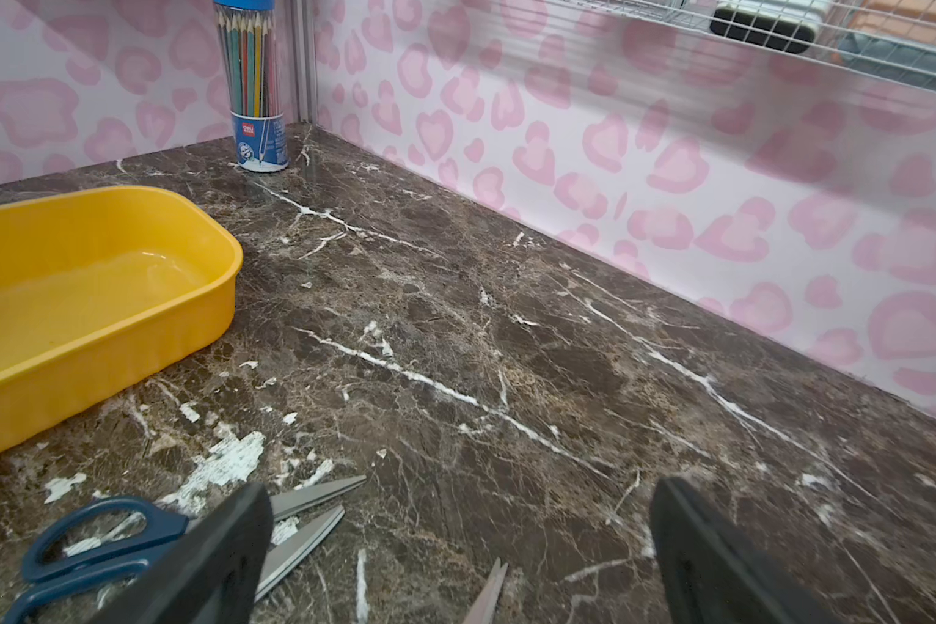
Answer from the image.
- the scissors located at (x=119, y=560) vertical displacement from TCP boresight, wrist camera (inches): 5.3 down
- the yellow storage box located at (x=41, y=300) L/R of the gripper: left
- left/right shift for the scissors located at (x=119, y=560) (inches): 7.0 to the left
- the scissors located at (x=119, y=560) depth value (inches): 8.5
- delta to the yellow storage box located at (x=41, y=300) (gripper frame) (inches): 13.6 to the left, 3.3 down and 9.0 forward
